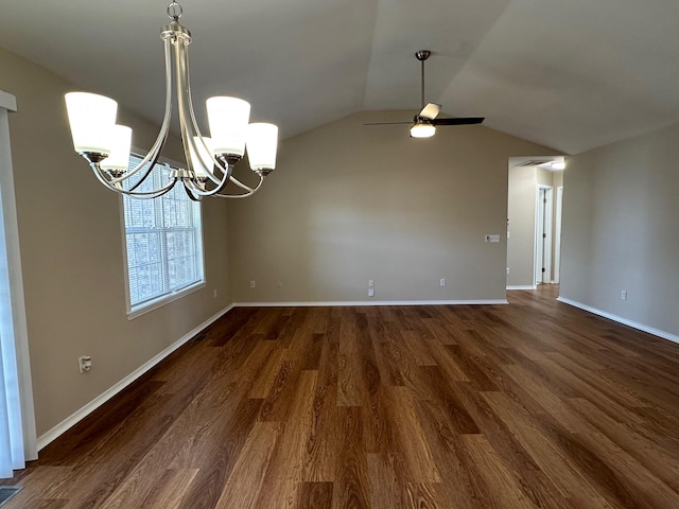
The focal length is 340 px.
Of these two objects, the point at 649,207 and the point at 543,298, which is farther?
the point at 543,298

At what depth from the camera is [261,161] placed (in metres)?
1.65

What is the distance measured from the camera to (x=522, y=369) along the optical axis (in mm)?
3207

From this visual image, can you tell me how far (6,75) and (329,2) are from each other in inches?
83.4

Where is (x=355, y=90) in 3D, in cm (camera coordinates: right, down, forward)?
(22, -223, 462)

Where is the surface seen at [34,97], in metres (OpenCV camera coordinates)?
(-1.89, -0.98, 2.10)

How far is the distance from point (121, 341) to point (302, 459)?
196 centimetres

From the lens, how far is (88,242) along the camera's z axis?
2.56m

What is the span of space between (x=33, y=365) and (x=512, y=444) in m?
2.99

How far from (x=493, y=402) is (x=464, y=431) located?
0.51 metres

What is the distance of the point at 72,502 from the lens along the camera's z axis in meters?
1.71

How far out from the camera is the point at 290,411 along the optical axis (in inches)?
98.9

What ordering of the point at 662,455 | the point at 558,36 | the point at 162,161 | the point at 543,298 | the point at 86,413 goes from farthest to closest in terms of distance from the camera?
the point at 543,298, the point at 162,161, the point at 558,36, the point at 86,413, the point at 662,455

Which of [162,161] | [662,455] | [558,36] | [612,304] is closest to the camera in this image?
[662,455]

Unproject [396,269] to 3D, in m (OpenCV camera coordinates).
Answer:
(0.97, 0.26, 5.78)

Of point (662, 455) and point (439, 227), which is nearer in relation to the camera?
point (662, 455)

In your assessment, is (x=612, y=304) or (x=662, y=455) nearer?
(x=662, y=455)

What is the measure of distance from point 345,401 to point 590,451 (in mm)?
1585

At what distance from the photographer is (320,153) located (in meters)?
5.63

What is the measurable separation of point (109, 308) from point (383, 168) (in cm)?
432

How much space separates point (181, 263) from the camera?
4160 mm

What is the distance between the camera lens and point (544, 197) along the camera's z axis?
7.46 meters

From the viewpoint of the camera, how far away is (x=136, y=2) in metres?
1.88
